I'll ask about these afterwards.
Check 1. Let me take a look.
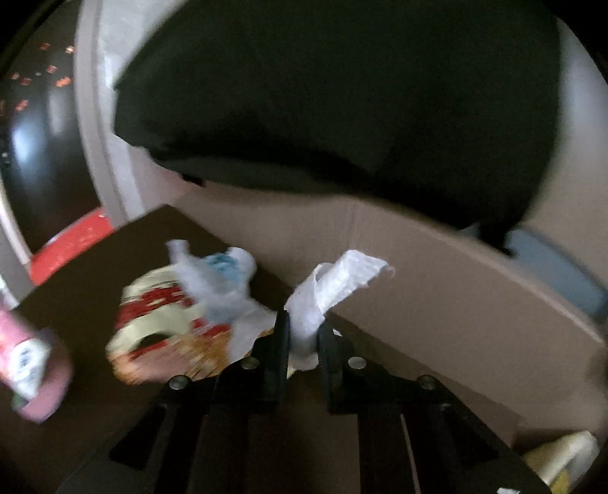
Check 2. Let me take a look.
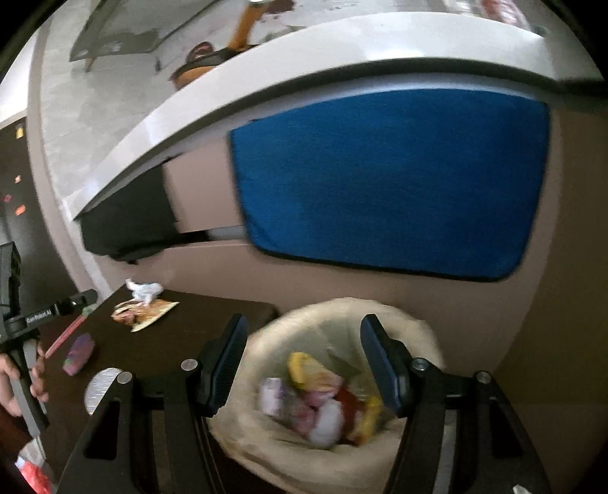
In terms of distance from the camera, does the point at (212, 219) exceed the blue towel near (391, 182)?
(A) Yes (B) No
(A)
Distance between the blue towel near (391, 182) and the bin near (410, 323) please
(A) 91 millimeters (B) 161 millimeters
(B)
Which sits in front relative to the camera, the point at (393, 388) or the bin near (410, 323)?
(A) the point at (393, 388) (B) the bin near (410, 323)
(A)
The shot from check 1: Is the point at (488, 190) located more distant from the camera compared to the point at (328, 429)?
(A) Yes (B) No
(B)
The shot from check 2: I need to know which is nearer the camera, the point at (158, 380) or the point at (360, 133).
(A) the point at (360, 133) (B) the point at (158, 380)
(B)
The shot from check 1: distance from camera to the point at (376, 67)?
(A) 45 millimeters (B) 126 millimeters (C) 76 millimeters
(C)
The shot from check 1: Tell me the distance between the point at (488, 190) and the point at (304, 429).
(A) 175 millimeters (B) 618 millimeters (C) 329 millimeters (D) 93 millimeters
(A)
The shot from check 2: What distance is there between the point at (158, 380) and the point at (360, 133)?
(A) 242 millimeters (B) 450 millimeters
(A)
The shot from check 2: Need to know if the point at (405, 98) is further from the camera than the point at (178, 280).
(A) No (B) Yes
(A)
